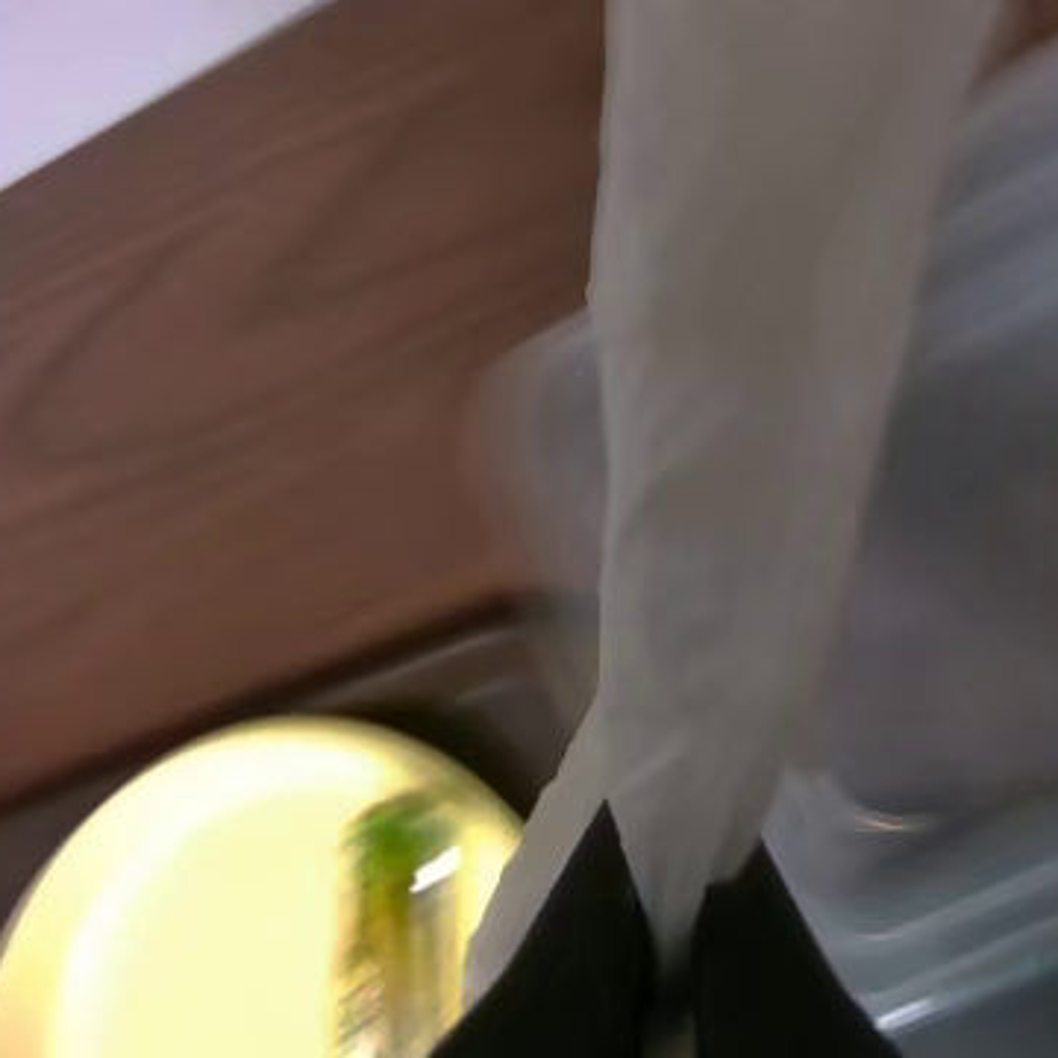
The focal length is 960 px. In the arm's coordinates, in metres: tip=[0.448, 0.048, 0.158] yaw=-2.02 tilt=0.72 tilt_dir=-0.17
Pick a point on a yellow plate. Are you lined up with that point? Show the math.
Yellow plate: at (174, 927)
Spot straight below the gripper: (811, 815)
Error right in the image: about -0.186 m
Error up in the image: about -0.034 m
Image right, in the arm's axes = (cos(yaw), sin(yaw)) = (cos(-2.02), sin(-2.02)) = (-0.434, -0.901)
Image up, in the arm's axes = (-sin(yaw), cos(yaw)) = (0.901, -0.434)
Move = error right * image right + error up * image up = -0.186 * (-0.434, -0.901) + (-0.034) * (0.901, -0.434) = (0.050, 0.182) m
Goal = tip + move = (0.448, 0.048) + (0.050, 0.182) = (0.498, 0.230) m
Length of the move = sqrt(0.050^2 + 0.182^2) = 0.189 m
Lined up (within 0.02 m)? 0.189 >= 0.02, so no
